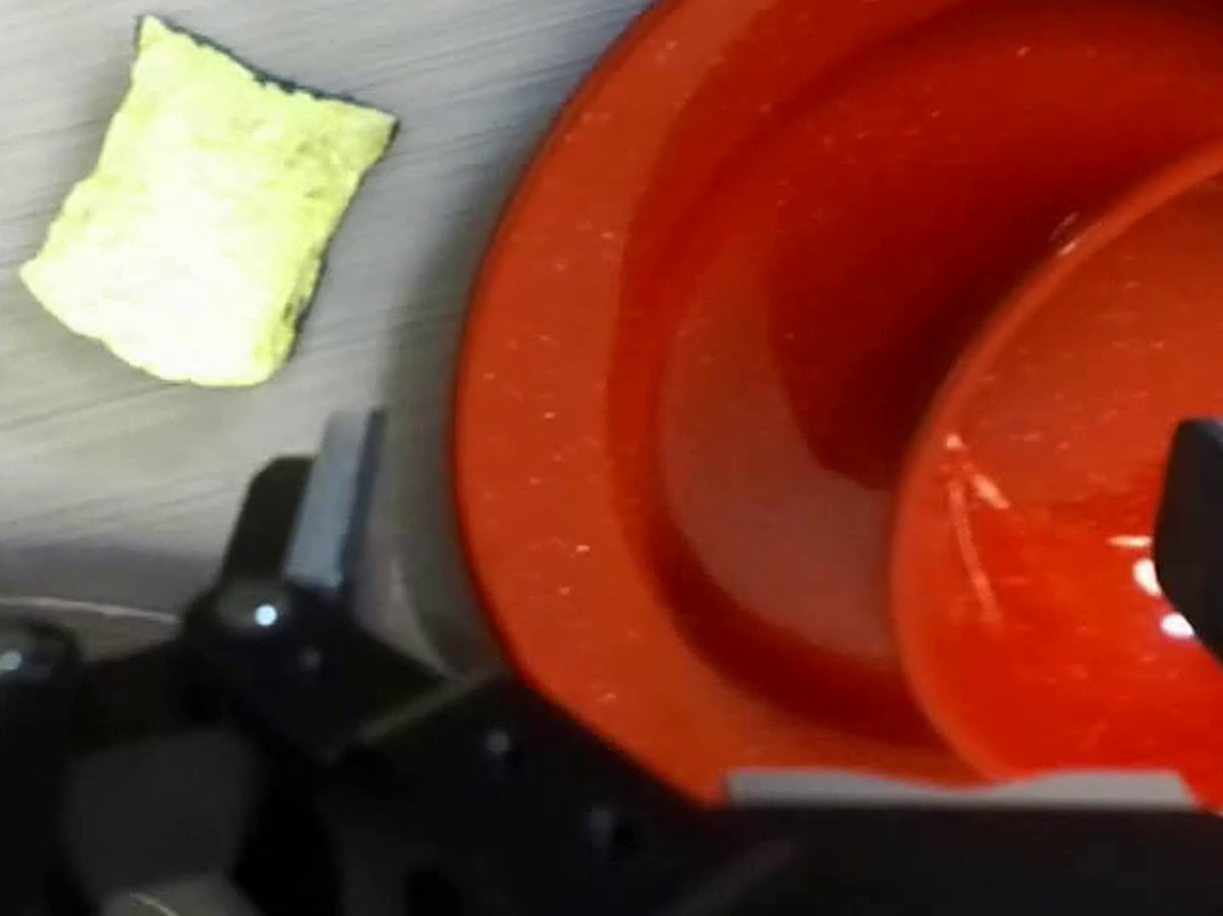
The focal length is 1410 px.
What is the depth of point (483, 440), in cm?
28.7
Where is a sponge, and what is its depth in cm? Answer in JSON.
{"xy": [207, 224], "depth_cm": 28.6}
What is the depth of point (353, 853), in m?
0.099
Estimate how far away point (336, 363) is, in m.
0.308
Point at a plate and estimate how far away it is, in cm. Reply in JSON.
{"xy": [751, 323], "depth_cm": 30.1}
